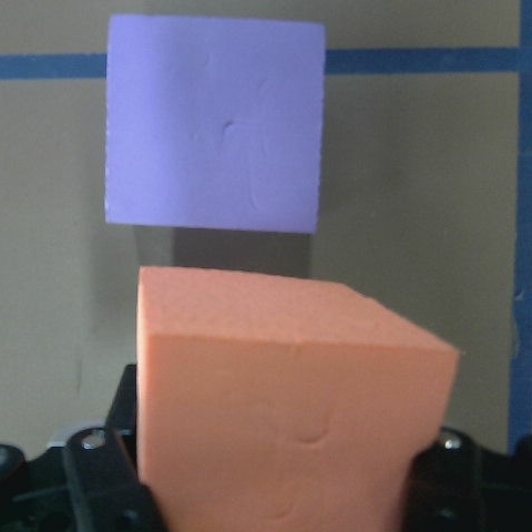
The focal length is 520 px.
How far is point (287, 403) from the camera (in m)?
0.092
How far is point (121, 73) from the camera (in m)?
0.145
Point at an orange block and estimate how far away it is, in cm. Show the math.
Pixel: (290, 396)
Opposite edges: (139, 399), (447, 399)
Size in pixels = 447 - 139 = 308 px
Real size ~ 5.6 cm
Distance from the camera = focal length * real size / size in pixels = 520 * 5.6 / 308 = 9.5 cm
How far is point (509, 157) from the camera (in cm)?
20.4
